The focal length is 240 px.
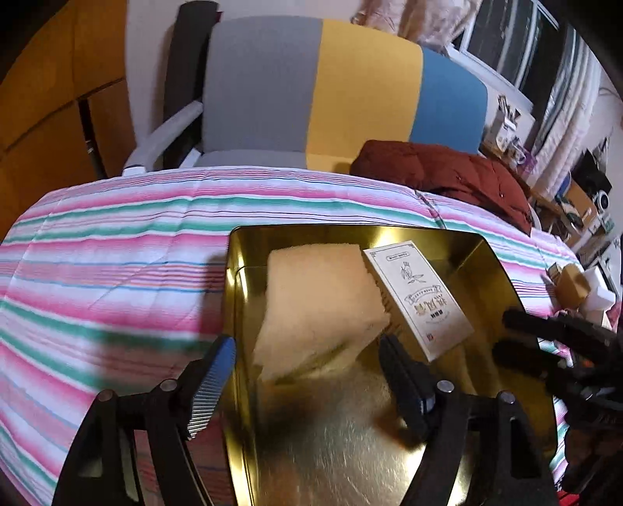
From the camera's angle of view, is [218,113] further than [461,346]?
Yes

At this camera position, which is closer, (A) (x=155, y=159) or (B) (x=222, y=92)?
(A) (x=155, y=159)

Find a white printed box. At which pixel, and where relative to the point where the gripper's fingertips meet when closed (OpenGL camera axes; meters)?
(416,296), offset (0.077, 0.018, -0.023)

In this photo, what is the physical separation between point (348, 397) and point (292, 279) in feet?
0.319

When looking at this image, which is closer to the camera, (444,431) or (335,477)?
(444,431)

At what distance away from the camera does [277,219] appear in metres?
0.262

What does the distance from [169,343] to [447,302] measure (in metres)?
0.218

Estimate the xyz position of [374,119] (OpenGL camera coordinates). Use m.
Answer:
(0.239, 0.533, -0.689)

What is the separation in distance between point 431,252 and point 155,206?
1.113 ft

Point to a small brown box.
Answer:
(572, 284)

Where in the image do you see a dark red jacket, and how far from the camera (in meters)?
[447,171], 0.405 meters

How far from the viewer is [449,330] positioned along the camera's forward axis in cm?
13.8

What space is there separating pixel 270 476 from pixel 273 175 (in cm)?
34.0

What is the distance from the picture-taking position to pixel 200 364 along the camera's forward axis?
0.268ft

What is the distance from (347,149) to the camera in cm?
76.6

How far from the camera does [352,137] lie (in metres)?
0.735

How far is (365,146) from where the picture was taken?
592 mm

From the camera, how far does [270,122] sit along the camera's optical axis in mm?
687

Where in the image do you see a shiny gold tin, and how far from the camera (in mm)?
(331,447), 134 mm

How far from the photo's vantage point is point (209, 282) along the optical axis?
8.05 inches

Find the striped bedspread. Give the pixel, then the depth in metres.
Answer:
(117, 253), 0.209 metres

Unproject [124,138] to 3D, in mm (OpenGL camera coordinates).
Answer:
(-870, 638, -761)

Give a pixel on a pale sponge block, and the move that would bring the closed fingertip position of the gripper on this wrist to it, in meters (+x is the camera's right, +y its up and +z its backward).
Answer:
(319, 296), offset (0.008, 0.020, -0.012)
